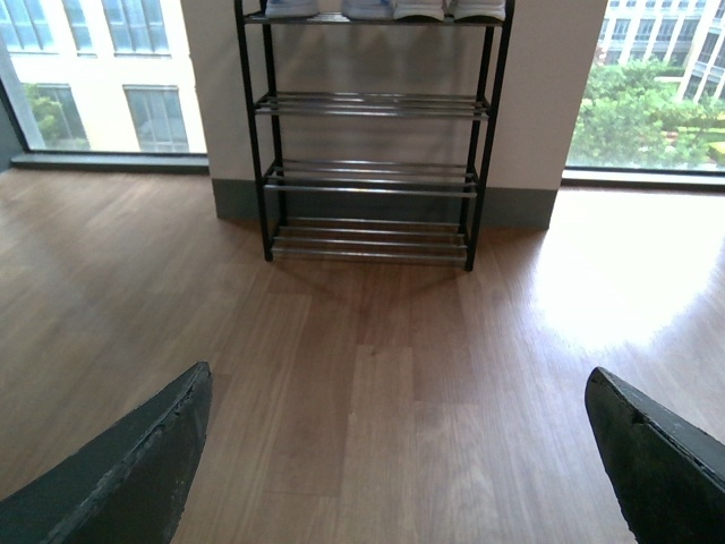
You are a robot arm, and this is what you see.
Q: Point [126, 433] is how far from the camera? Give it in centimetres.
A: 7.4
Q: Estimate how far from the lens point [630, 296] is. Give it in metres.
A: 1.000
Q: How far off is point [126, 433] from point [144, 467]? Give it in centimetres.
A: 0.7
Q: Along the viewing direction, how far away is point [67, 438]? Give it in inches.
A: 27.0
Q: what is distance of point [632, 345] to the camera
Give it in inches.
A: 34.0
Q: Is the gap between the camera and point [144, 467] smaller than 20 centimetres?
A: yes
